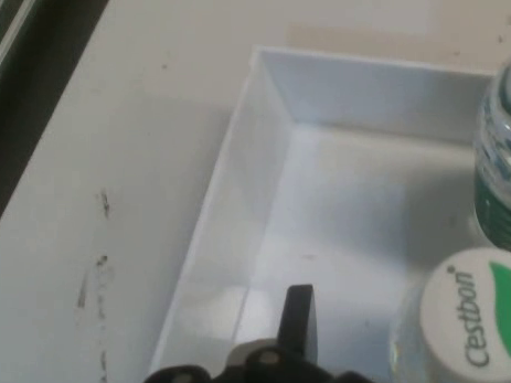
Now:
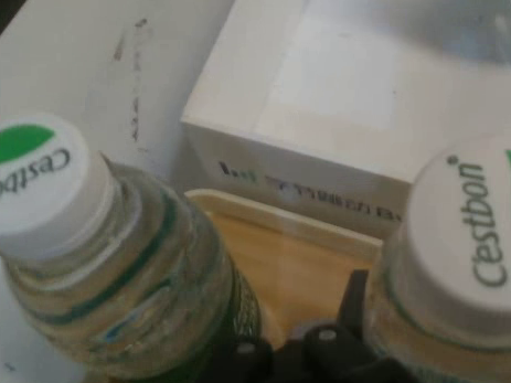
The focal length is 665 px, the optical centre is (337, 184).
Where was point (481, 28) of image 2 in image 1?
[455, 232]
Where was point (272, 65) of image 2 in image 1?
[234, 311]
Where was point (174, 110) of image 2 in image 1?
[142, 363]
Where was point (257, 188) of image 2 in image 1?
out of view
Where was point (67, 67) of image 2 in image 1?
[32, 322]
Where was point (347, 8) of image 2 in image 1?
[310, 221]
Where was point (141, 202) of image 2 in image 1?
out of view
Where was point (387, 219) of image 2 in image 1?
out of view
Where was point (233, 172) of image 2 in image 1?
out of view
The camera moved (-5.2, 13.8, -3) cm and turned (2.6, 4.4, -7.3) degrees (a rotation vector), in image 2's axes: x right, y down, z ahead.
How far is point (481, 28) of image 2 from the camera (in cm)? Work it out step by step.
Match in image 1: (455, 232)
Lens distortion: small
With the camera's turn undone = (455, 232) rotated by (-2.6, -4.4, 7.3) degrees = (395, 273)
Disparity in y = 273 − 28 = 245 px
Pixels from centre = 273 − 184 = 89 px
Depth = (focal length × move down − pixels from centre × move ahead) / disparity = (665 × 13.8 − 89 × (-3)) / 245 = (9177 − (-267)) / 245 = 9444 / 245 = 38.5 cm
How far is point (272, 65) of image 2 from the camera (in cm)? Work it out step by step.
Match in image 1: (234, 311)
Lens distortion: small
With the camera's turn undone = (234, 311) rotated by (-2.6, -4.4, 7.3) degrees = (162, 327)
Disparity in y = 327 − 65 = 262 px
Pixels from centre = 327 − 184 = 143 px
Depth = (focal length × move down − pixels from centre × move ahead) / disparity = (665 × 13.8 − 143 × (-3)) / 262 = (9177 − (-429)) / 262 = 9606 / 262 = 36.7 cm
